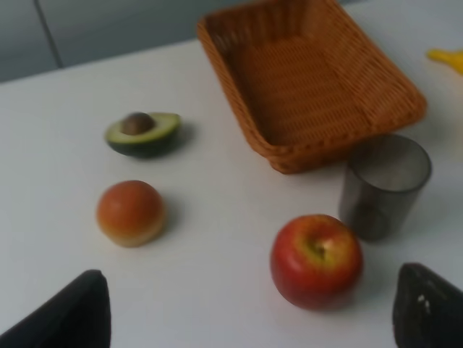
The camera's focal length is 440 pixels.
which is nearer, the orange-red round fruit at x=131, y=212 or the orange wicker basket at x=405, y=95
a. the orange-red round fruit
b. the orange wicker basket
a

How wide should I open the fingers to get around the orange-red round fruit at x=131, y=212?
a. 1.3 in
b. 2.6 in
b

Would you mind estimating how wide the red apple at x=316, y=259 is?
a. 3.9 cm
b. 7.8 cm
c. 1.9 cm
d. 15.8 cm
b

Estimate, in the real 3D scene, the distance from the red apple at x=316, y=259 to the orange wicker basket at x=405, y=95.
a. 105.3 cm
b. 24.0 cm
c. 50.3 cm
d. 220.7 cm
b

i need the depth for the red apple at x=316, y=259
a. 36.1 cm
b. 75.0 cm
a

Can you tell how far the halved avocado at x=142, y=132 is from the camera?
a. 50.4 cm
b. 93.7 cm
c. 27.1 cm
a

